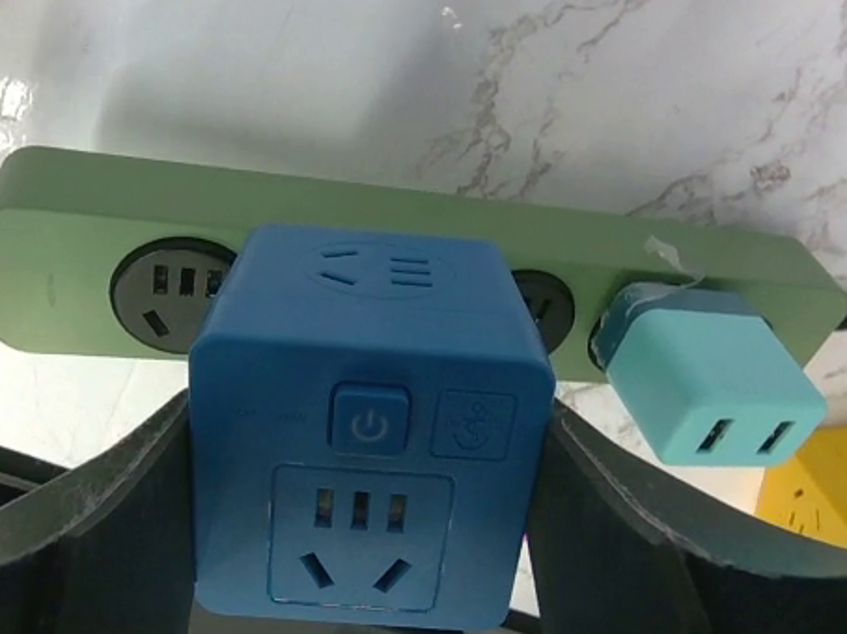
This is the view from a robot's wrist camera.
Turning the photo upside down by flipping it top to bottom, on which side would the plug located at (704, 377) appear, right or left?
Right.
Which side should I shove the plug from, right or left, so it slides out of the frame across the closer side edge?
Left.
